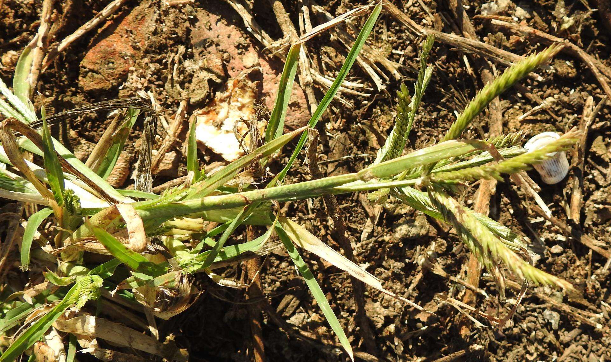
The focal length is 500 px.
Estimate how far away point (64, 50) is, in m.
0.159
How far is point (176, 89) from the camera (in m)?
0.162
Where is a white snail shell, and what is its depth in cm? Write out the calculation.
Location: (552, 164)
Opposite edges: (539, 133), (559, 181)
Span in pixels = √((559 − 539)² + (181 − 133)²) = 52 px
True span ≈ 1.8 cm
Depth = focal length × true span ÷ span in pixels = 500 × 1.8 ÷ 52 = 17.3 cm
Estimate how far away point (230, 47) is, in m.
0.167
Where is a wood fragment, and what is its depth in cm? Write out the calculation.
Location: (581, 155)
Opposite edges: (575, 223), (591, 95)
Span in pixels = √((591 − 575)² + (223 − 95)²) = 129 px
True span ≈ 4.5 cm
Depth = focal length × true span ÷ span in pixels = 500 × 4.5 ÷ 129 = 17.4 cm
